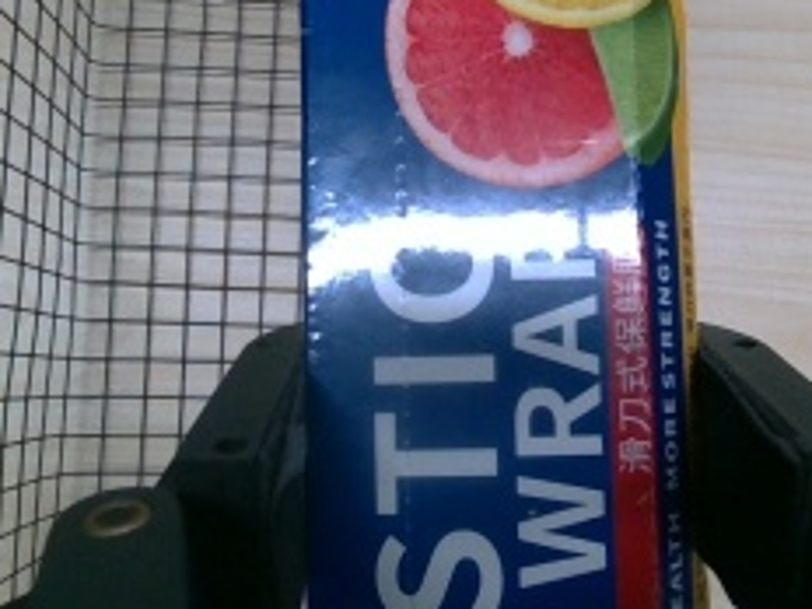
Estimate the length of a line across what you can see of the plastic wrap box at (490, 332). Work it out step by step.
Actual span ≈ 4.2 cm
Edges: (307, 335), (675, 330)
Apparent span = √((675 − 307)² + (335 − 330)²) = 368 px
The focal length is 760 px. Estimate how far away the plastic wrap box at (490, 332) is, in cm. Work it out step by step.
Depth = focal length × actual span ÷ apparent span = 760 × 4.2 ÷ 368 = 8.7 cm
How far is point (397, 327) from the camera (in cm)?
8.8
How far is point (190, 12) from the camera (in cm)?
27.0
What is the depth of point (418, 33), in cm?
9.1
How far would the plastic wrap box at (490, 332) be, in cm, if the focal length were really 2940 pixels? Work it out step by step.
Depth = focal length × actual span ÷ apparent span = 2940 × 4.2 ÷ 368 = 33.6 cm
